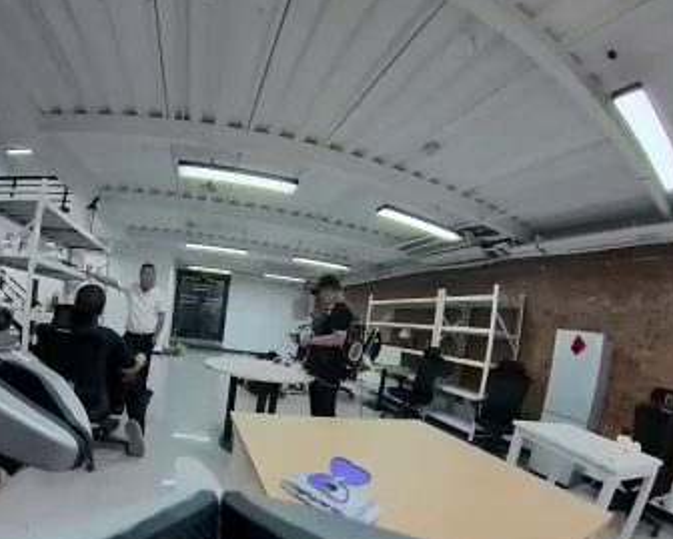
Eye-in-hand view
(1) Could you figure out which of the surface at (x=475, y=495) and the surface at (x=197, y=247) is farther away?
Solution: The surface at (x=197, y=247)
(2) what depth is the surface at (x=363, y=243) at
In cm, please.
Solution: 573 centimetres
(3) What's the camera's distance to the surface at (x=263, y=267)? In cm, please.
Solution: 580 centimetres
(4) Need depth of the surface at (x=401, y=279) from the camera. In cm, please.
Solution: 703 centimetres
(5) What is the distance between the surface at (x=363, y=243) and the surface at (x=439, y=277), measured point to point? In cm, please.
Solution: 162 centimetres
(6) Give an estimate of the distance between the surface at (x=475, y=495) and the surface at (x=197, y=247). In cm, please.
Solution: 537 centimetres
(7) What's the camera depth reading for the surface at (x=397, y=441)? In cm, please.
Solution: 117 centimetres
